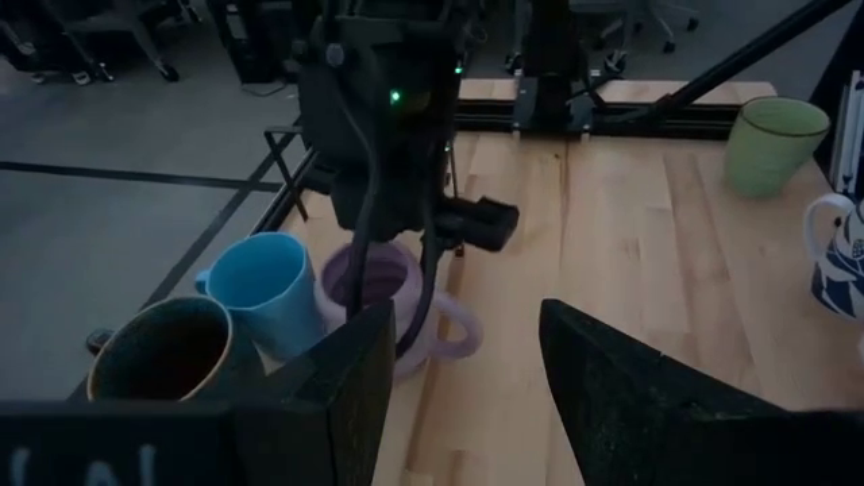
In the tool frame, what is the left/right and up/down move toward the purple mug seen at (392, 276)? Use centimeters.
The gripper should go 4.7 centimeters left and 9.5 centimeters down.
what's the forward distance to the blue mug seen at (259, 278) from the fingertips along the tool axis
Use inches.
Something like 11.1 inches.
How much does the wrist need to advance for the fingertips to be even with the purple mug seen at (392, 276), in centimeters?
About 24.5 centimeters along the axis.
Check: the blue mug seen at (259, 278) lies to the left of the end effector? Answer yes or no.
yes
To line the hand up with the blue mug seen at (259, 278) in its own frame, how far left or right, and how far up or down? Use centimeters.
The alignment correction needed for the blue mug seen at (259, 278) in the gripper's frame is 17.8 centimeters left and 11.5 centimeters down.
